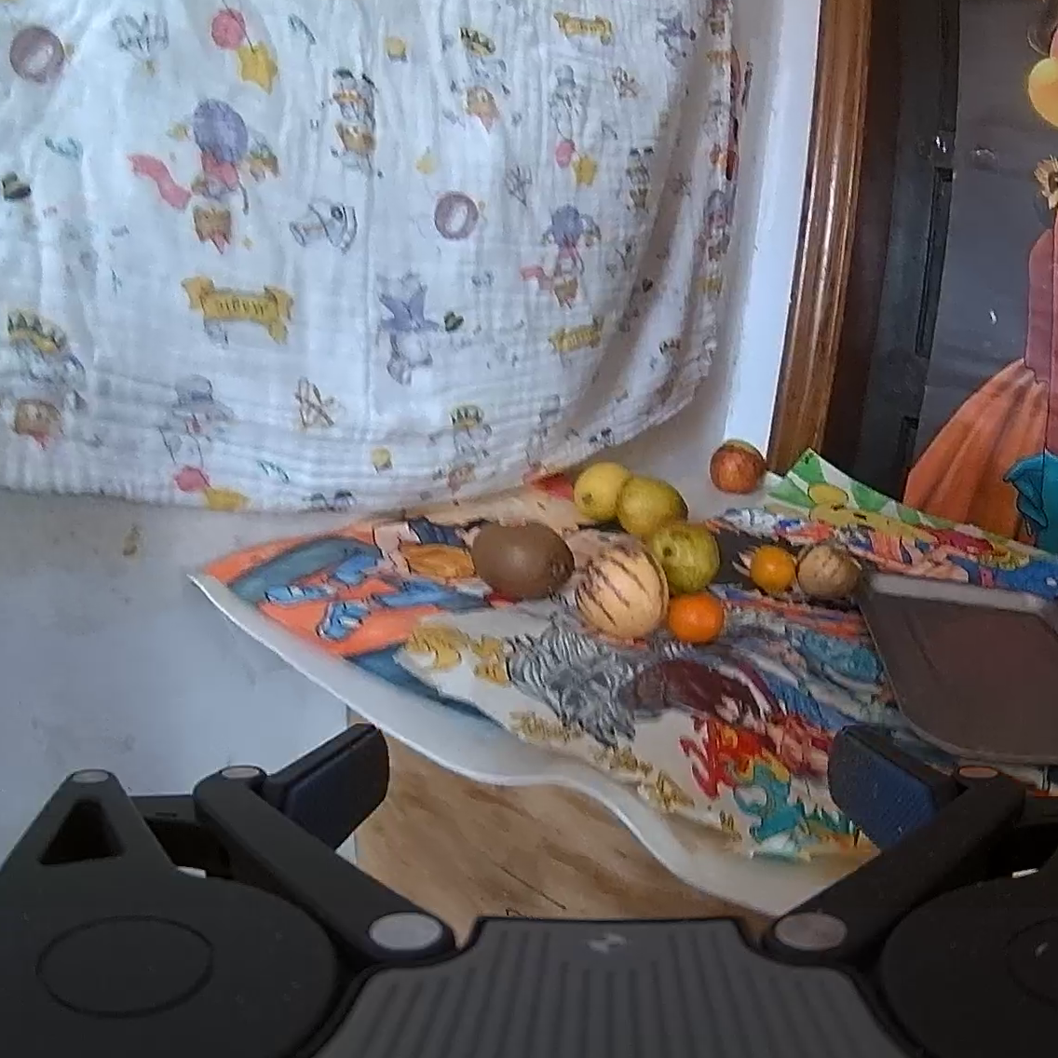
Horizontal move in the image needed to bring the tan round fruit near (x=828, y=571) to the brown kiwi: left.
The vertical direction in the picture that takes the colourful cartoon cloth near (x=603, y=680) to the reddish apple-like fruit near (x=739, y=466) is up.
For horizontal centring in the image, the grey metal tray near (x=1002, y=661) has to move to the left.
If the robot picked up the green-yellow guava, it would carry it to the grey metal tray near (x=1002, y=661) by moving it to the right in the frame.
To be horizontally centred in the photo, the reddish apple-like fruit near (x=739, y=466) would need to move left.
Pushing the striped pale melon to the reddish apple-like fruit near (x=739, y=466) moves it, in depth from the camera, farther
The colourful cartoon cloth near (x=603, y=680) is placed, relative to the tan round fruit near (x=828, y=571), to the left in this shot.
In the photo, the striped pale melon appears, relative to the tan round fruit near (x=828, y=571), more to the left.
